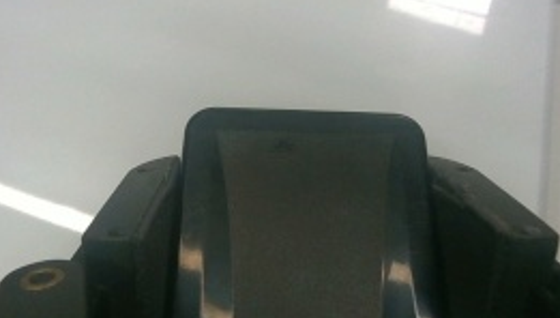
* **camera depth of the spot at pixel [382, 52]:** 15.3 cm
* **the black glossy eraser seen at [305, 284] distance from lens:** 7.6 cm
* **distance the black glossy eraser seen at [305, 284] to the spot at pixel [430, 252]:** 2.3 cm
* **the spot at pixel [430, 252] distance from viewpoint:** 8.2 cm
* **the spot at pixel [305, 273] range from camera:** 7.7 cm
